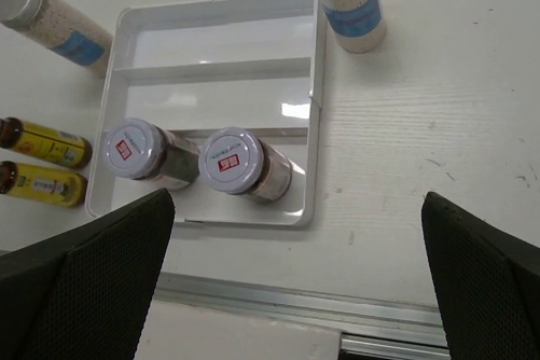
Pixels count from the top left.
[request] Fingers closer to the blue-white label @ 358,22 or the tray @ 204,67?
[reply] blue-white label
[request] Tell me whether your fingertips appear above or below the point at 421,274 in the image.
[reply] above
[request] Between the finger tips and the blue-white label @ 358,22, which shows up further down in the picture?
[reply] the finger tips
